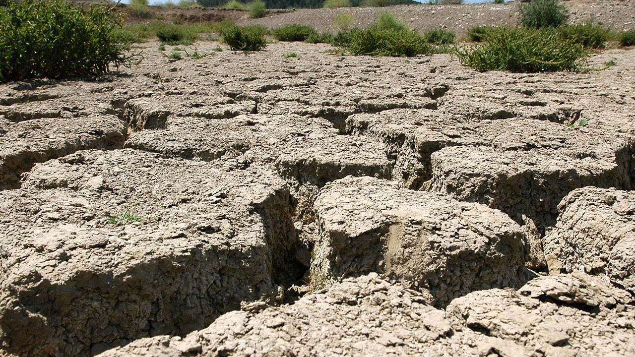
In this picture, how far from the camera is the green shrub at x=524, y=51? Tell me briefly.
3.86 m or so.
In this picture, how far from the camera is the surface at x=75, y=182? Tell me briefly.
2.07 m or so.
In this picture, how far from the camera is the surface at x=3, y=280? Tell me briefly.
1.70 m or so.
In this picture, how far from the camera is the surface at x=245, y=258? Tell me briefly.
1.81 m or so.
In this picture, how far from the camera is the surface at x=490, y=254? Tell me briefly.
1.80 m or so.
